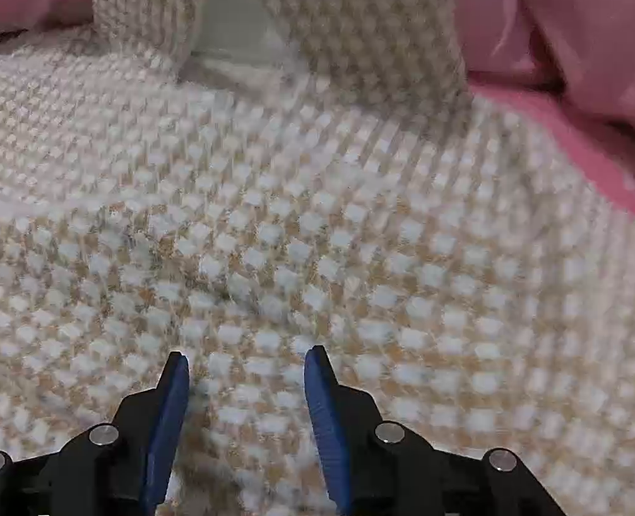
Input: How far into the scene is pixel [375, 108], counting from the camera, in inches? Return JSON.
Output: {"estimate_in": 6.8}
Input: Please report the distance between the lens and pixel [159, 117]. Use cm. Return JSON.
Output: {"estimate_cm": 17.0}
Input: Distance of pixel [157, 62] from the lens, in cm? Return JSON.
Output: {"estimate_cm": 18.6}
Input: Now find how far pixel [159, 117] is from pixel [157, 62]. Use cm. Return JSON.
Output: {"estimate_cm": 4.6}
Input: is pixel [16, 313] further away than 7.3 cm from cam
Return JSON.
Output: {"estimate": true}
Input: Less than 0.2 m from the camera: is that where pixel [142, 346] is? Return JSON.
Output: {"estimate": true}
